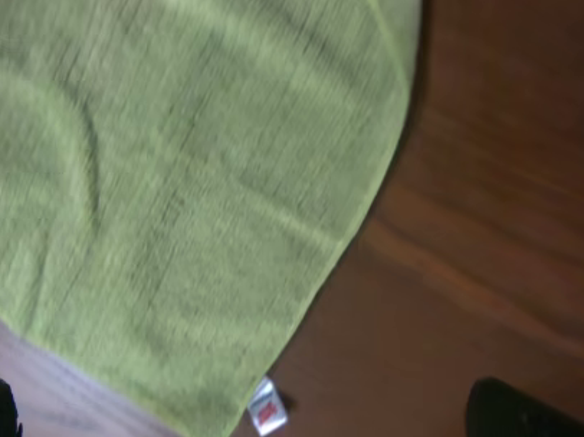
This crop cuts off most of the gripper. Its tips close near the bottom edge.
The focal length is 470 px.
Is the fingertip distance to the fabric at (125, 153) shorter than 40 centimetres? Write 1 for yes and 0 for no.
Answer: 1
